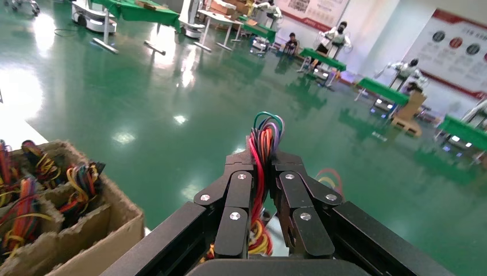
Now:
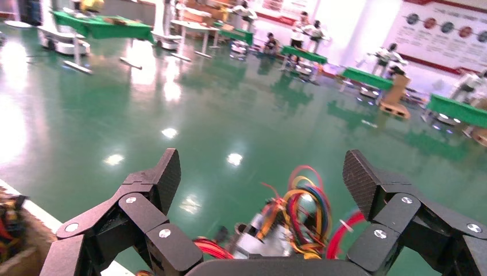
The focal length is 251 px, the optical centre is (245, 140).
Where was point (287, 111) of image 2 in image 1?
[299, 113]
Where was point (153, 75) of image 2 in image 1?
[173, 61]
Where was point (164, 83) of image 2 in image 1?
[183, 70]
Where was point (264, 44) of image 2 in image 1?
[285, 43]
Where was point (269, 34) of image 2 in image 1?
[291, 34]
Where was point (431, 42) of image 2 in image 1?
[454, 62]
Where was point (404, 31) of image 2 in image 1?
[427, 47]
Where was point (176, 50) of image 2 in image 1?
[198, 39]
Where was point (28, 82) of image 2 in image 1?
[55, 54]
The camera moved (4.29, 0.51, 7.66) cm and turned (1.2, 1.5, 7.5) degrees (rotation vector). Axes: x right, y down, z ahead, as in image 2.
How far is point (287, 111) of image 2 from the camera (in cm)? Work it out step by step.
Match in image 1: (299, 113)
Lens distortion: small
Without the rotation = (299, 113) rotated by (-1.2, -1.5, -7.5) degrees = (288, 112)
Parallax in x = 288 - 287 = 1 px, too small to triangulate
Estimated depth ≈ 318.8 cm
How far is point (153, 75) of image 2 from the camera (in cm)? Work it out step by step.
Match in image 1: (173, 61)
Lens distortion: small
Without the rotation = (173, 61) rotated by (-1.2, -1.5, -7.5) degrees = (157, 77)
Parallax in x = 157 - 153 = 4 px, too small to triangulate
Estimated depth ≈ 324.4 cm
